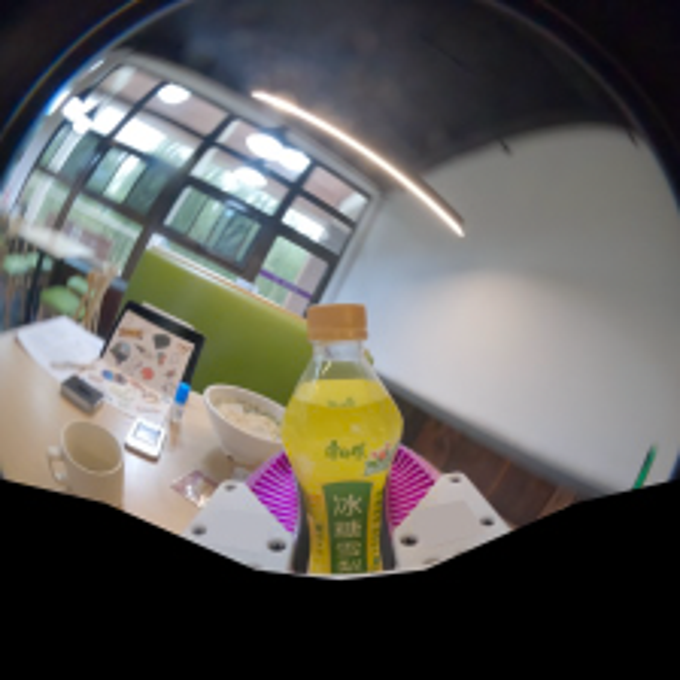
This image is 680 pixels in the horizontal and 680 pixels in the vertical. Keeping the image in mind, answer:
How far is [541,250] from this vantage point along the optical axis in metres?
0.98

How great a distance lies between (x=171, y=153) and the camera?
1.71 metres

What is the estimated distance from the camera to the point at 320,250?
2.80 m

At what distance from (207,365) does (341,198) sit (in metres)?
2.49

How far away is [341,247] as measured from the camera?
290.5 cm

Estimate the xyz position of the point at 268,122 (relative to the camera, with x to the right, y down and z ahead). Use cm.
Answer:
(-79.6, -235.0, 206.4)

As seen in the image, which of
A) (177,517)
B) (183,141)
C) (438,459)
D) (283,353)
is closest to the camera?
(177,517)

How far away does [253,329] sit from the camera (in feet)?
3.69

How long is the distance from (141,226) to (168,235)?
33.7cm

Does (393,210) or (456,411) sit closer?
(456,411)

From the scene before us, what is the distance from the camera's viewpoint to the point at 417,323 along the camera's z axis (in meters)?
1.58

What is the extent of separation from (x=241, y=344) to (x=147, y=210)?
2.03 m

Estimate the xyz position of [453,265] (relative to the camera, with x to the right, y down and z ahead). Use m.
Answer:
(0.697, -0.453, 1.504)

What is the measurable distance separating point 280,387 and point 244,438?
33.43 inches

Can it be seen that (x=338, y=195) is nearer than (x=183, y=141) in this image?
No

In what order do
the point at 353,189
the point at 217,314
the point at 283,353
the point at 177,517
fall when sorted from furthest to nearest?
the point at 353,189
the point at 283,353
the point at 217,314
the point at 177,517

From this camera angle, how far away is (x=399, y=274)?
195.5 cm

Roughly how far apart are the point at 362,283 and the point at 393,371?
107.3 cm

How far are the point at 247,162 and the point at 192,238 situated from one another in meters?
0.97

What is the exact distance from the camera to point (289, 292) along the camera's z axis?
2.81 meters

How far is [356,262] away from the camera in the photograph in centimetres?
268.3

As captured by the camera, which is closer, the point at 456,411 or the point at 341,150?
the point at 456,411

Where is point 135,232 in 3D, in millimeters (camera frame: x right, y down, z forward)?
(-1987, -1022, 1784)
